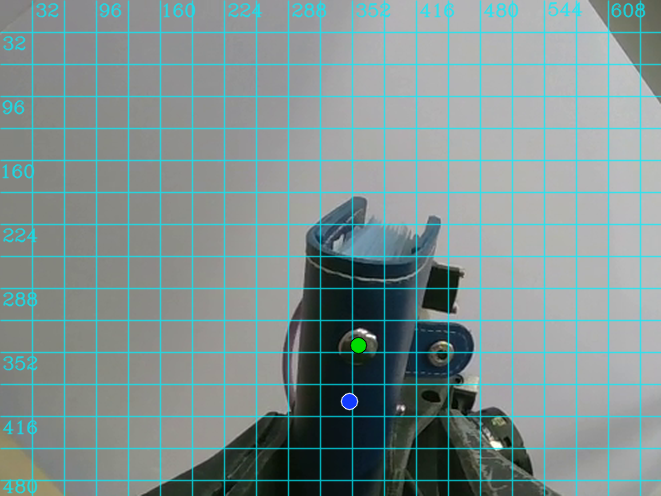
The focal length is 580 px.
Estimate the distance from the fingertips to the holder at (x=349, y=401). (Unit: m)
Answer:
0.042
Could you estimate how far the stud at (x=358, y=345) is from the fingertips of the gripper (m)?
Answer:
0.052
